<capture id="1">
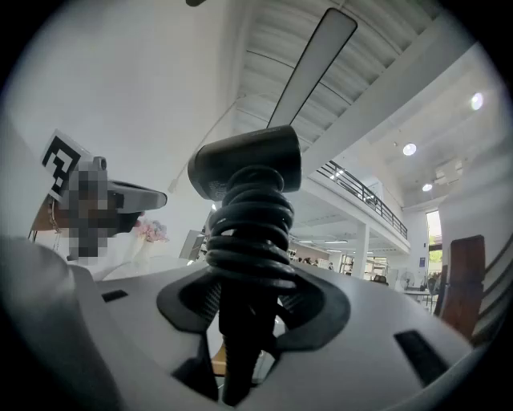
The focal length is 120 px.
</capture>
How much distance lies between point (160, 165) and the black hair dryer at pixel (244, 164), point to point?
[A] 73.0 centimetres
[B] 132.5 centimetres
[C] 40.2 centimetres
[A] 73.0 centimetres
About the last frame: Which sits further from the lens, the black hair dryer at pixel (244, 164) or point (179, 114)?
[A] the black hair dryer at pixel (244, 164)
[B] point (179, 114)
[B] point (179, 114)
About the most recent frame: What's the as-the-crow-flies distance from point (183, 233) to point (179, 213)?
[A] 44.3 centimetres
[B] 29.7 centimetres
[A] 44.3 centimetres
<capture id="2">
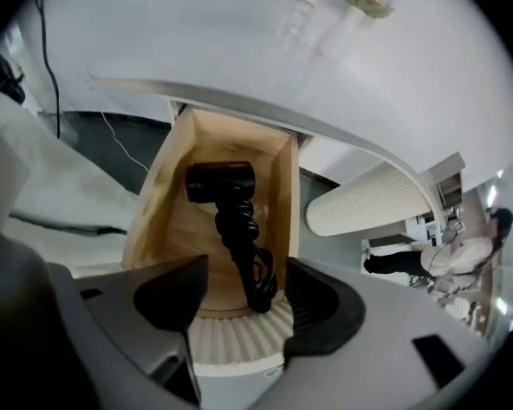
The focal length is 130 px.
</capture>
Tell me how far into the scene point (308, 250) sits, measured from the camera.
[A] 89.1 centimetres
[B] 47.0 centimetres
[A] 89.1 centimetres
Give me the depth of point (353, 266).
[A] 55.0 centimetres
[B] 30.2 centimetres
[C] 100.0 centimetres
[C] 100.0 centimetres
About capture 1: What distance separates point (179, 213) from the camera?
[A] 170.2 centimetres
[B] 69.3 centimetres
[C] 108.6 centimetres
[C] 108.6 centimetres
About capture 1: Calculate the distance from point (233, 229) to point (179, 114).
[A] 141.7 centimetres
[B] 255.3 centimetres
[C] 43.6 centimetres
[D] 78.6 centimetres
[D] 78.6 centimetres
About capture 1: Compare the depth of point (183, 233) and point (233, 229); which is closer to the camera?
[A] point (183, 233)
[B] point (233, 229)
[B] point (233, 229)
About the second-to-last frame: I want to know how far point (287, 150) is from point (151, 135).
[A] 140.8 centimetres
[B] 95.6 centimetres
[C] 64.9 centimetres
[C] 64.9 centimetres
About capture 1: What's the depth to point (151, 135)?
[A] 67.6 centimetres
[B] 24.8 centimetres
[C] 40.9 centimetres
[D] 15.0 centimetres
[C] 40.9 centimetres
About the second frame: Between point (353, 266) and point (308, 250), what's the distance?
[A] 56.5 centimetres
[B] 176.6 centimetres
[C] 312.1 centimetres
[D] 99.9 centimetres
[A] 56.5 centimetres
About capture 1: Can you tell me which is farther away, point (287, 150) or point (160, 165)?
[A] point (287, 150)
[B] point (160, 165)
[B] point (160, 165)
